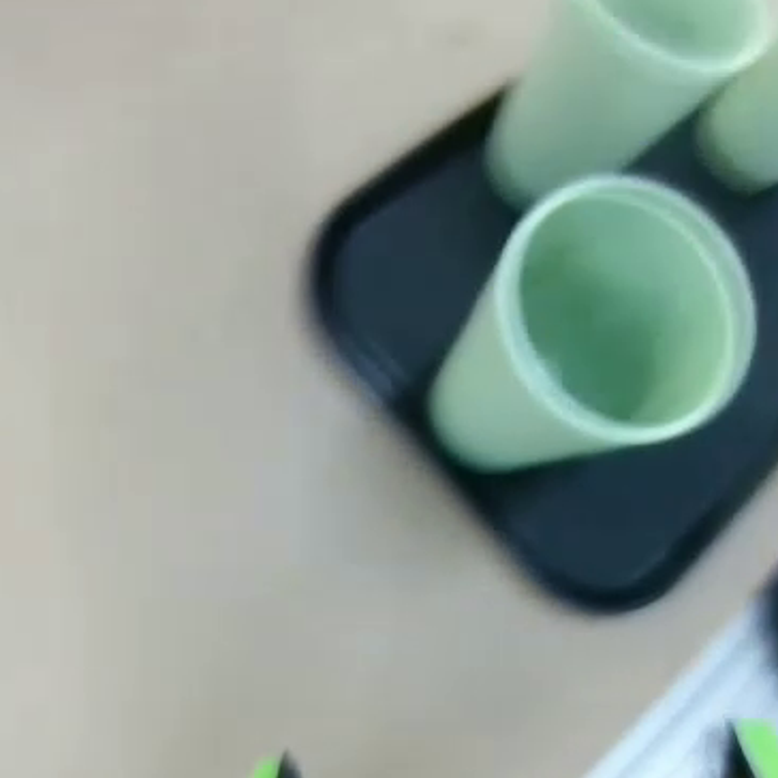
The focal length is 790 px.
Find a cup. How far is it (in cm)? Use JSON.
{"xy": [610, 334], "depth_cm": 33.9}
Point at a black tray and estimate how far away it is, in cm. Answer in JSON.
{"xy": [610, 526], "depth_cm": 40.5}
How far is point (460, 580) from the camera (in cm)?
38.8
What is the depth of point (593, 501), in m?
0.40
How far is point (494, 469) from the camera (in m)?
0.39
